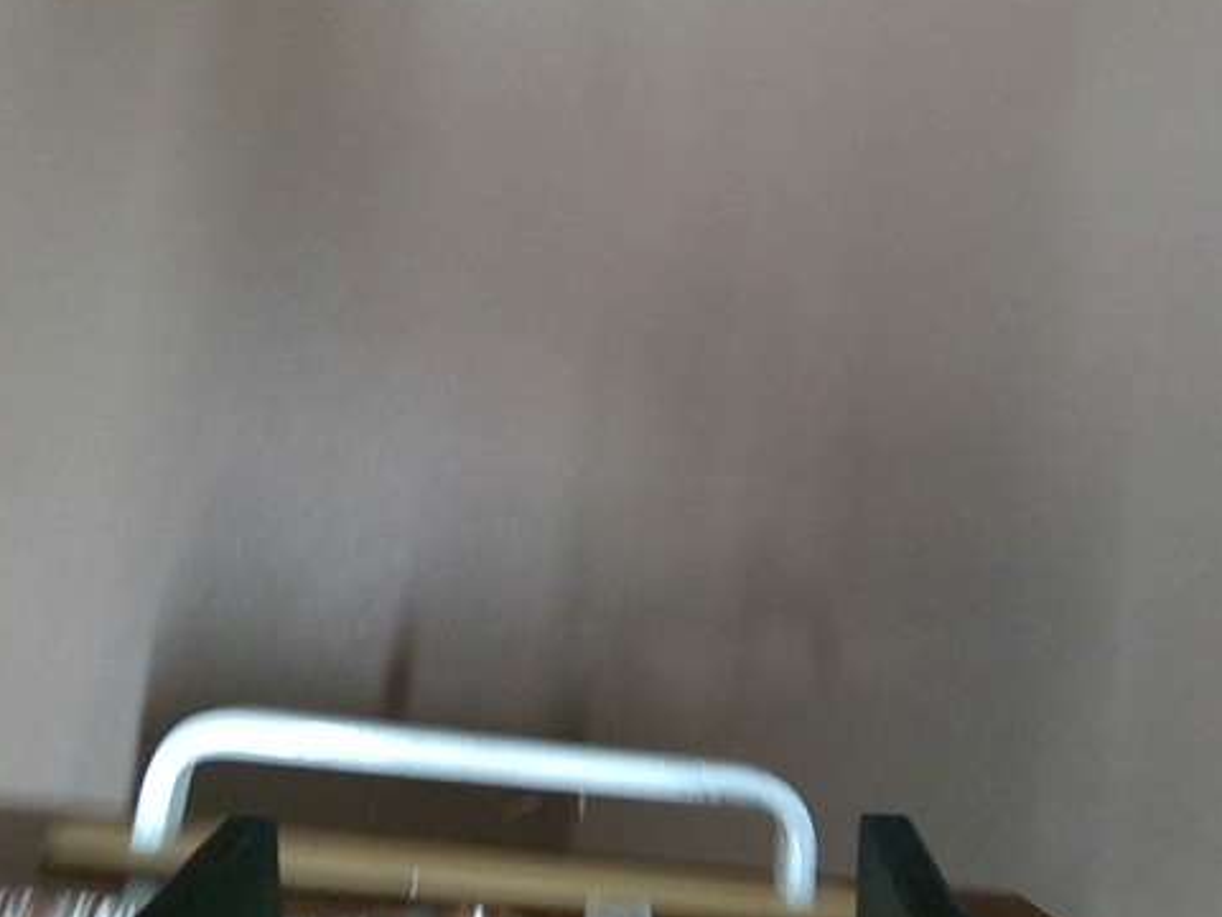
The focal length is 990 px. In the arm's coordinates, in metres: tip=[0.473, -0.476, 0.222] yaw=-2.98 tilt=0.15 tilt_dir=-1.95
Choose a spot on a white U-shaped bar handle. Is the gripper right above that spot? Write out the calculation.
White U-shaped bar handle: at (235, 734)
Going straight down, the gripper lands at: (562, 647)
Gap right in the image ≈ -0.096 m
Gap up in the image ≈ -0.009 m
Image right, in the arm's axes = (cos(yaw), sin(yaw)) = (cos(-2.98), sin(-2.98)) = (-0.987, -0.161)
Image up, in the arm's axes = (-sin(yaw), cos(yaw)) = (0.161, -0.987)
Move = gap right × image right + gap up × image up = -0.096 × (-0.987, -0.161) + (-0.009) × (0.161, -0.987) = (0.093, 0.024) m
Target = tip + move = (0.473, -0.476) + (0.093, 0.024) = (0.566, -0.452) m
Distance to move = √(0.093² + 0.024²) = 0.096 m
Lined up (within 0.02 m)? 0.096 ≥ 0.02, so no
